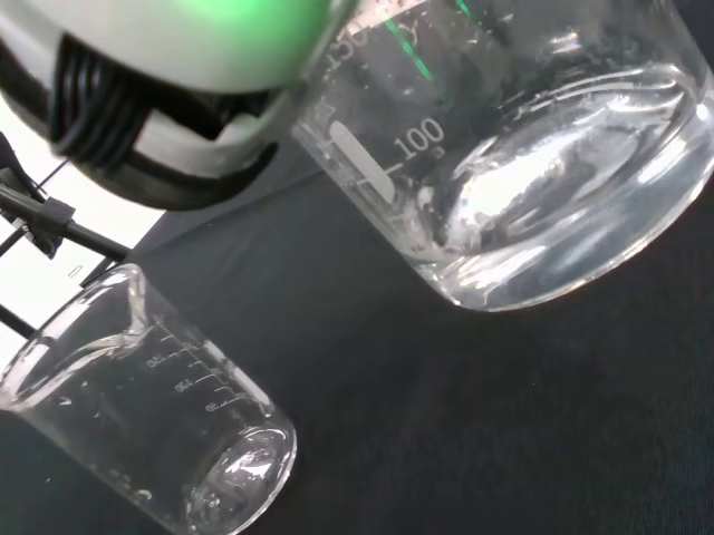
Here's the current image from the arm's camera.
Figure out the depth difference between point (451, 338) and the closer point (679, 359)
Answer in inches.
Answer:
2.9 inches
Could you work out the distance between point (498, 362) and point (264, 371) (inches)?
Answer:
5.6 inches
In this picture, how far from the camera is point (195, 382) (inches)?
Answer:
9.9 inches
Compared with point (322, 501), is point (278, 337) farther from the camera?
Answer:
Yes
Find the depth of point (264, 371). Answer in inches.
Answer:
13.7 inches
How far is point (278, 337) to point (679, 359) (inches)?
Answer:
8.5 inches
